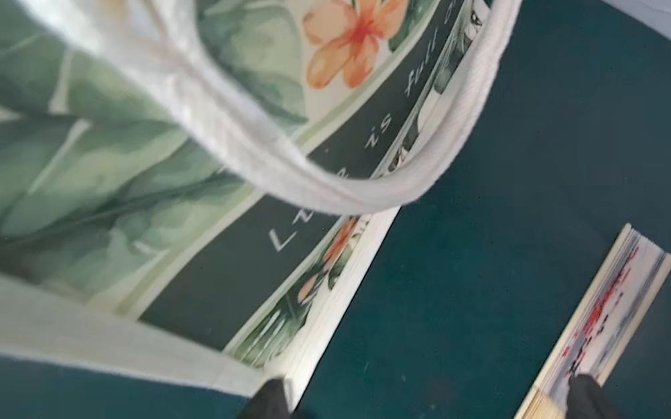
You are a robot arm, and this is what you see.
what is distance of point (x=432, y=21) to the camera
18.1 cm.

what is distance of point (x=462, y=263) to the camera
29.0 cm.

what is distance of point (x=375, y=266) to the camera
30.0 cm.

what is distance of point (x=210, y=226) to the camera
14.8 cm.

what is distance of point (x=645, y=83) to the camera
31.1 cm.

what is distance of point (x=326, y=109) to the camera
14.9 cm.

